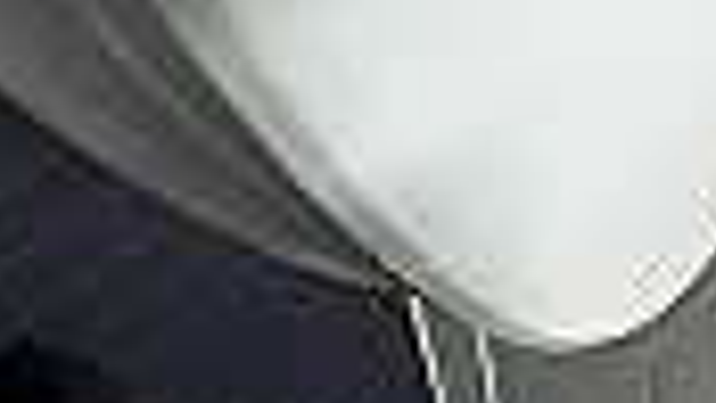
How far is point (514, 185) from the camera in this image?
0.526 feet

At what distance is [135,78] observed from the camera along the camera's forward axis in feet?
0.400

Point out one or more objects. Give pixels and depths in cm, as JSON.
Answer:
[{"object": "dark floor", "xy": [20, 275], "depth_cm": 58.7}]

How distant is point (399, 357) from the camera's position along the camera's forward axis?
3.242 ft

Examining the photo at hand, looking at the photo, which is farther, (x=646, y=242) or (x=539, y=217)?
(x=646, y=242)

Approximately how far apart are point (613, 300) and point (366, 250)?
110 mm

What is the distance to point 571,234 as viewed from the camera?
0.186 meters

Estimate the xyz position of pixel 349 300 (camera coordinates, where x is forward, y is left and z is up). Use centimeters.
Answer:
(87.7, 0.9, -11.8)

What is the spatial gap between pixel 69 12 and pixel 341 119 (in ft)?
0.135

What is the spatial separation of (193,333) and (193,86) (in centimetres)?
63.7

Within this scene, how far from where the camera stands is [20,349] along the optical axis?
601mm

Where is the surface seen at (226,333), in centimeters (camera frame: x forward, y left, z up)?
(75.1, 13.0, -13.3)

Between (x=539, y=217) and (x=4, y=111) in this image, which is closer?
(x=539, y=217)

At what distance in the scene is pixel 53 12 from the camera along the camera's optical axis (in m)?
0.117

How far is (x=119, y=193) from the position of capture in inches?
24.81

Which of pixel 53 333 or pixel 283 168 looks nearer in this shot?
pixel 283 168

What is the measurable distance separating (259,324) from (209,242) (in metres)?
0.122

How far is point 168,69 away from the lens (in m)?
0.112
